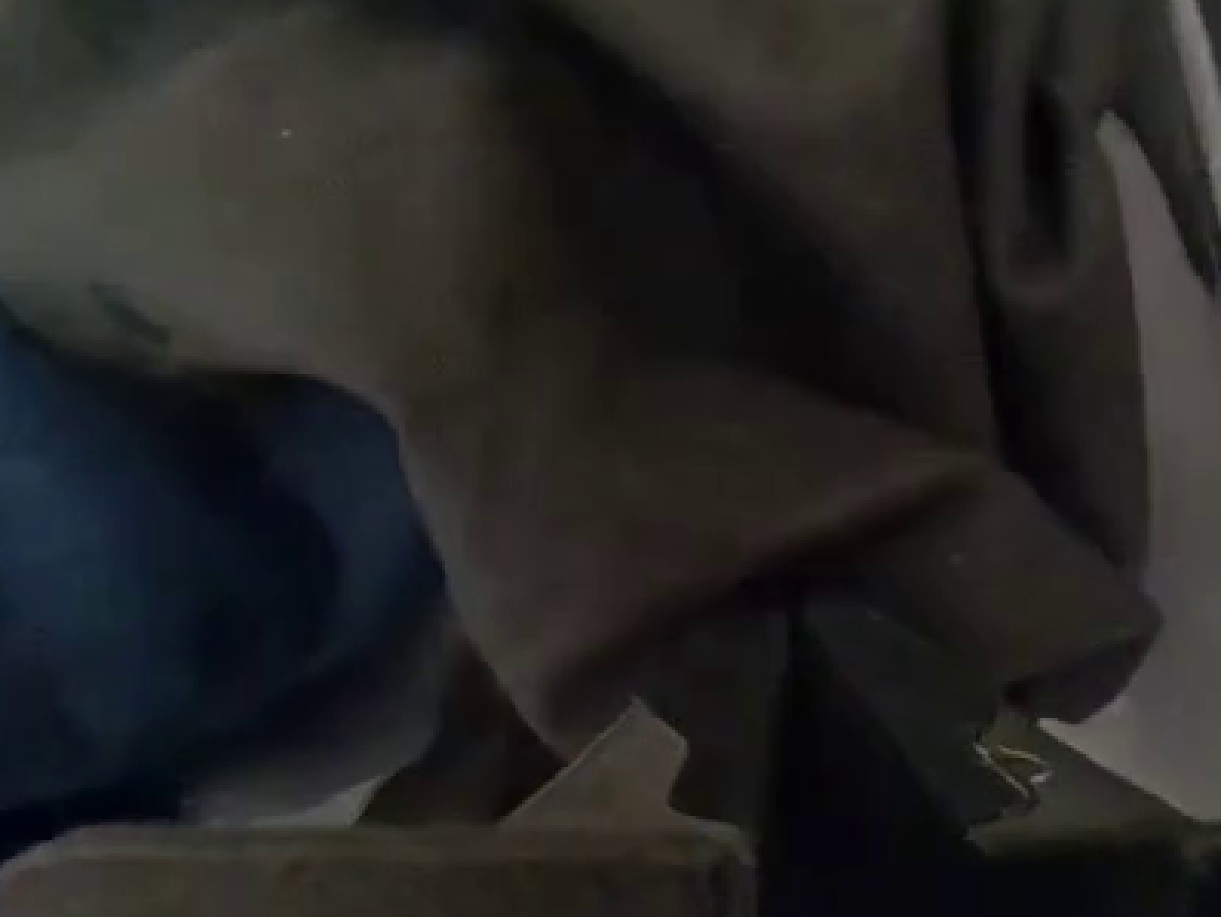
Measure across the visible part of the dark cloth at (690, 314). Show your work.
True size ≈ 13.4 cm
Endpoints: (19, 314), (1130, 314)
Apparent size = 1130 - 19 = 1111 px
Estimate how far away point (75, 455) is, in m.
0.129
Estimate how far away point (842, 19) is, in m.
0.096
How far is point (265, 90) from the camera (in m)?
0.103
